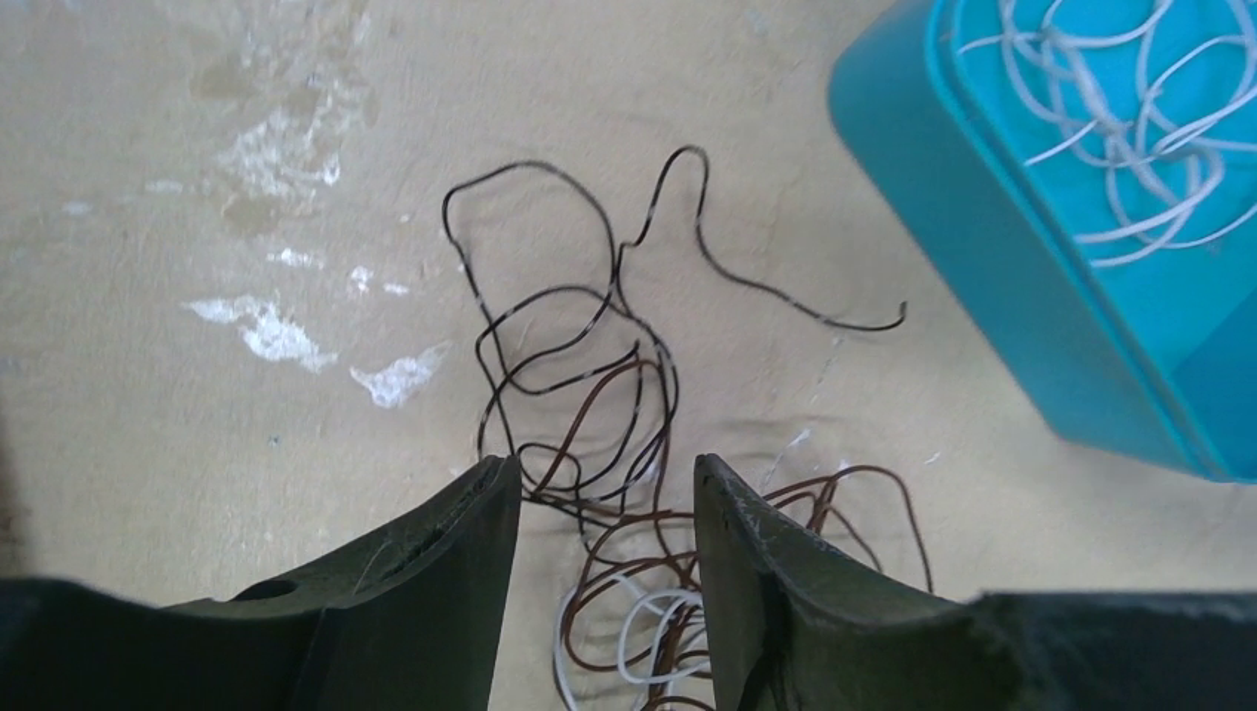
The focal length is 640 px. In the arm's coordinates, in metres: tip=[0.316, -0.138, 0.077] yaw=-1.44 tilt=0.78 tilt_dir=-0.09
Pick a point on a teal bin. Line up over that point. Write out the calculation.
Teal bin: at (1124, 339)
Going straight down, the gripper lands at: (573, 422)
Gap right in the picture ≈ 0.155 m
Gap up in the picture ≈ 0.028 m
Picture right, in the arm's axes = (cos(yaw), sin(yaw)) = (cos(-1.44), sin(-1.44)) = (0.130, -0.991)
Picture up, in the arm's axes = (-sin(yaw), cos(yaw)) = (0.991, 0.130)
Move = gap right × picture right + gap up × picture up = 0.155 × (0.130, -0.991) + 0.028 × (0.991, 0.130) = (0.048, -0.150) m
Target = tip + move = (0.316, -0.138) + (0.048, -0.150) = (0.364, -0.288) m
Distance to move = √(0.048² + (-0.150)²) = 0.157 m
Lined up already (within 0.02 m)? 0.157 ≥ 0.02, so no
